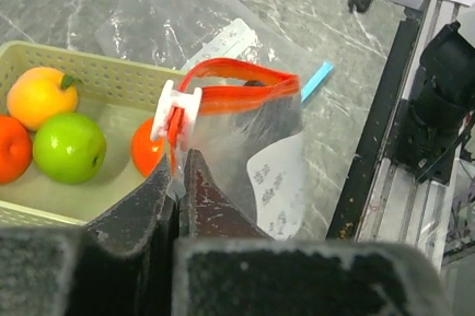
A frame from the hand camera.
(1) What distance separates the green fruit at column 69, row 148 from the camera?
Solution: 45.9 cm
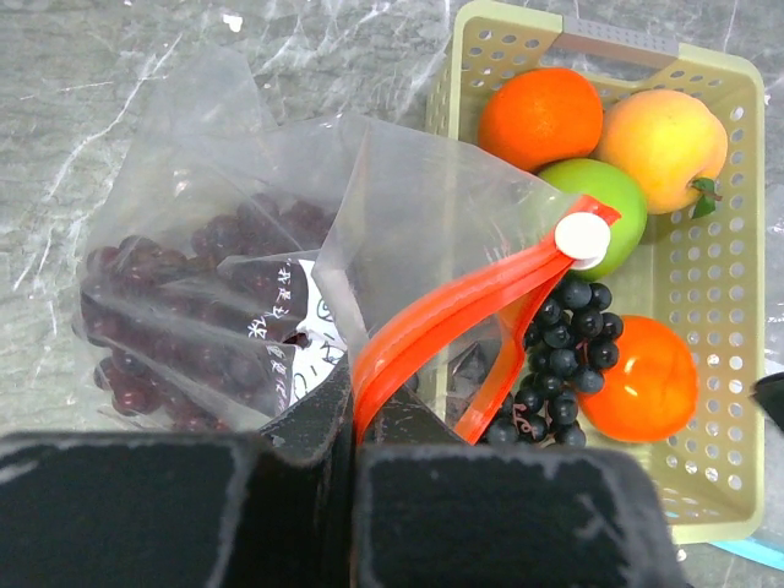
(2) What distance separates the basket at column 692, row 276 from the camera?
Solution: 33.9 cm
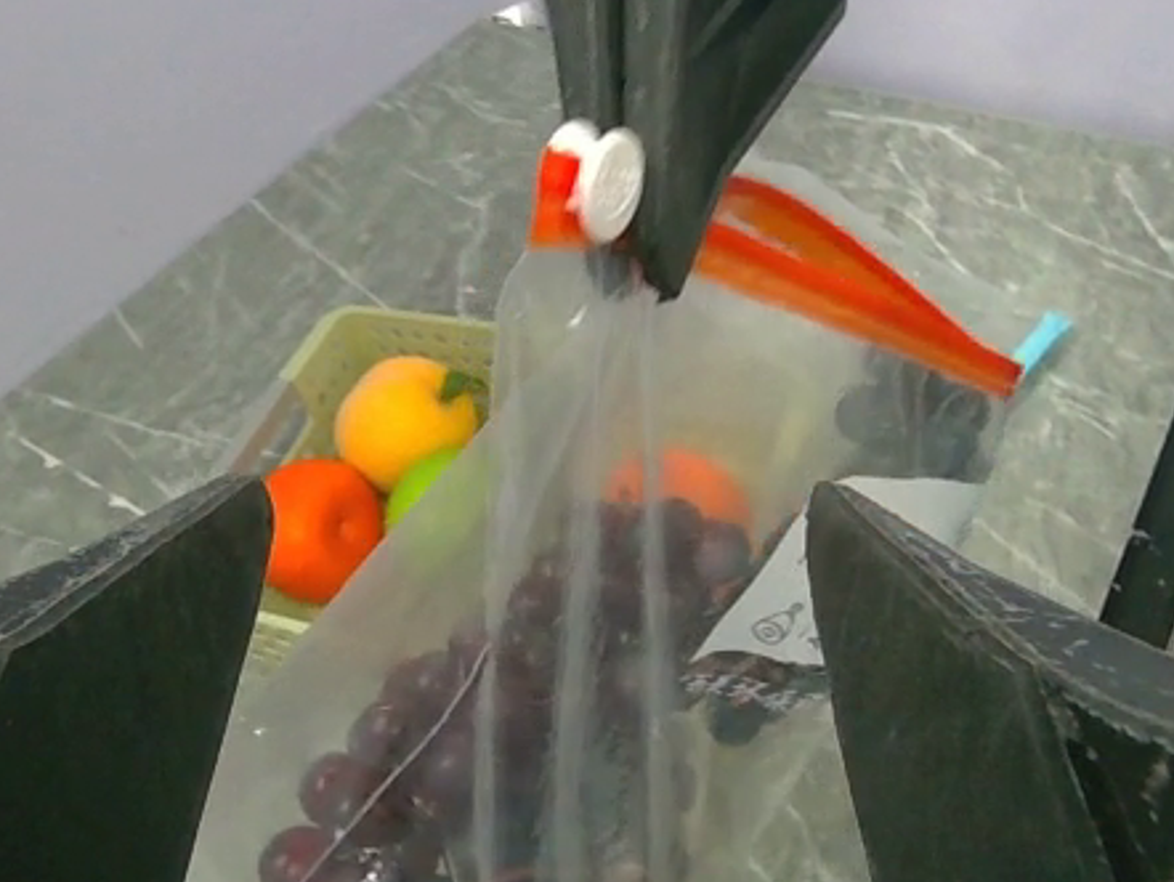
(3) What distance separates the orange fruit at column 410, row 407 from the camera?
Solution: 57.6 cm
